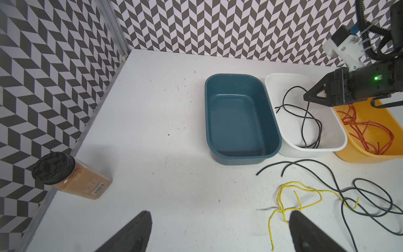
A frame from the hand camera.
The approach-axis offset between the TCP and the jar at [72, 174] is 112 mm.
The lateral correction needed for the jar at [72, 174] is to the left.
